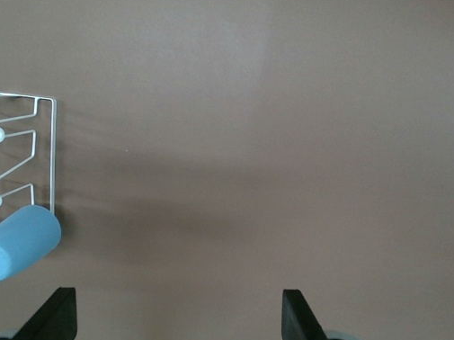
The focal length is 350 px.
What is the separation between the fingertips and the light-blue cup at (30, 233)?
a: 21.3 cm b: 39.0 cm

b

